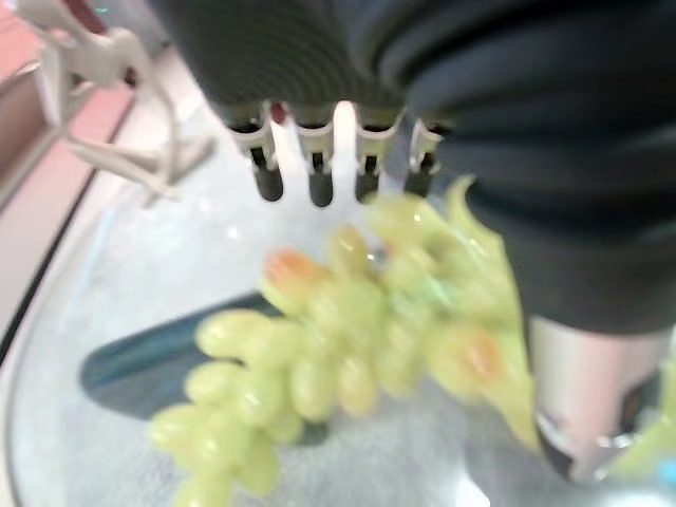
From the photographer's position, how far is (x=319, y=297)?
13.4cm

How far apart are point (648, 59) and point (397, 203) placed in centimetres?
9.6

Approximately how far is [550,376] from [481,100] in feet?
0.179

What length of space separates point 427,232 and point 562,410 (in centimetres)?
7.9

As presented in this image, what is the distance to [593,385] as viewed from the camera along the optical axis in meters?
0.063

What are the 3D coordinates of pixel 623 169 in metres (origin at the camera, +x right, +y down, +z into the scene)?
(0.036, -0.014, 0.044)

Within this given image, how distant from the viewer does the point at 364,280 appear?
0.445ft

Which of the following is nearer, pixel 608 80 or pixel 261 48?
pixel 608 80

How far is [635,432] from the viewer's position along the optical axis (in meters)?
0.066

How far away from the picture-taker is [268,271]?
0.154 meters

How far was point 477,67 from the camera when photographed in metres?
0.047

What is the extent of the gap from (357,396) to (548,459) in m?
0.062

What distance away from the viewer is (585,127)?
4.4 cm

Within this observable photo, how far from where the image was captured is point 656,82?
1.52 inches

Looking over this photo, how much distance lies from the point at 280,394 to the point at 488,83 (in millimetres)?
115

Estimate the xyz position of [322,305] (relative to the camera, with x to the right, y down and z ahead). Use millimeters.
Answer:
(-9, 13, 132)

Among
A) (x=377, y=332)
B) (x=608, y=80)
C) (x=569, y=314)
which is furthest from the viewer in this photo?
(x=377, y=332)

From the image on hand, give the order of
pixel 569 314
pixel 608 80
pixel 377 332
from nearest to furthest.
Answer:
pixel 608 80, pixel 569 314, pixel 377 332

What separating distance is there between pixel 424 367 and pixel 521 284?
0.059 meters

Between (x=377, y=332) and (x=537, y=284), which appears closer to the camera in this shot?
(x=537, y=284)

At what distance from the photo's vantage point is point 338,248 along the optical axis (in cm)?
14.2

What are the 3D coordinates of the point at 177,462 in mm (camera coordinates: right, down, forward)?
(-62, 69, 124)
